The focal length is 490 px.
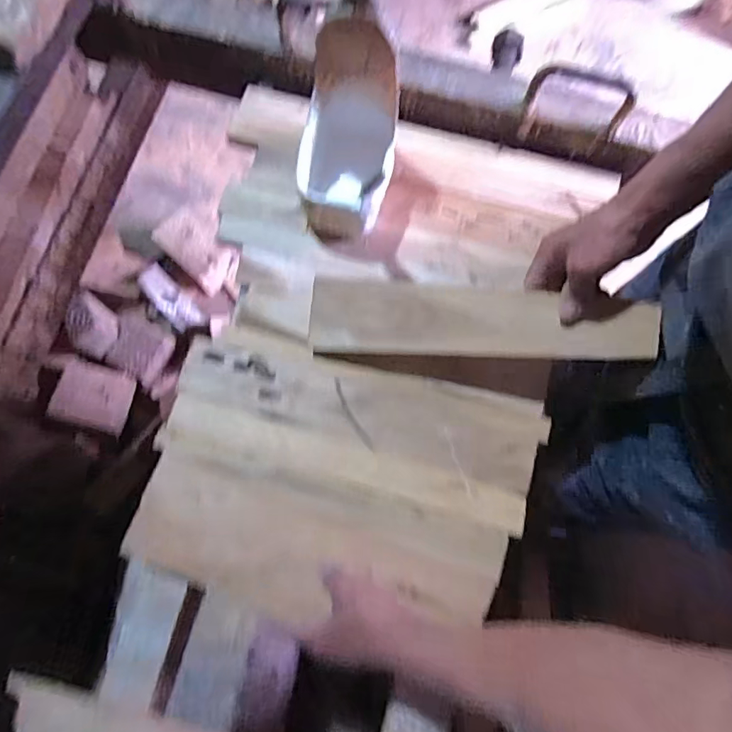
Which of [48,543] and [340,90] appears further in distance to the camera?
[48,543]

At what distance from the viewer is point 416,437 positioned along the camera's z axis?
1.784 feet

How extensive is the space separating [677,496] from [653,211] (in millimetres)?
289

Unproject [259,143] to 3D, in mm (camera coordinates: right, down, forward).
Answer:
(-139, -292, 638)

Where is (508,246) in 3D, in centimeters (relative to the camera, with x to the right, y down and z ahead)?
(17.9, -14.9, 60.7)

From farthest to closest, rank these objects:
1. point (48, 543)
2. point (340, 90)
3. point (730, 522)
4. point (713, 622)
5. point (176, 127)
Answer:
point (176, 127) → point (48, 543) → point (713, 622) → point (340, 90) → point (730, 522)

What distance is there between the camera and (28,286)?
24.18 inches

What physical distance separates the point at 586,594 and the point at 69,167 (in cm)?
90.8

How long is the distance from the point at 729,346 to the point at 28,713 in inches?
27.43

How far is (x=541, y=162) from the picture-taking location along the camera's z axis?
2.098 feet

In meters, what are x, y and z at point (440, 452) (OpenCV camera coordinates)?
(0.083, 0.096, 0.541)

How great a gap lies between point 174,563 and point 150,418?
0.729m

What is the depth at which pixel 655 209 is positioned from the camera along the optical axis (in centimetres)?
40.5

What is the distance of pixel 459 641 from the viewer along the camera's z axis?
0.364 meters

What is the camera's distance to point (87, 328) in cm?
114.3

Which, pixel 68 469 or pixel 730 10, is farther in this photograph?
pixel 730 10

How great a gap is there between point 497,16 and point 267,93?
4.288ft

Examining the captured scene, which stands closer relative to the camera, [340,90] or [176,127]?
[340,90]

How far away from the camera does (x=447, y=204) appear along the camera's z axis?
2.041 feet

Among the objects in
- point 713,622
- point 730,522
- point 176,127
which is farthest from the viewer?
point 176,127

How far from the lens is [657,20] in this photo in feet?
5.363

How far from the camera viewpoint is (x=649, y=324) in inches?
18.76

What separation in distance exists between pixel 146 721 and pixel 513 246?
2.169ft
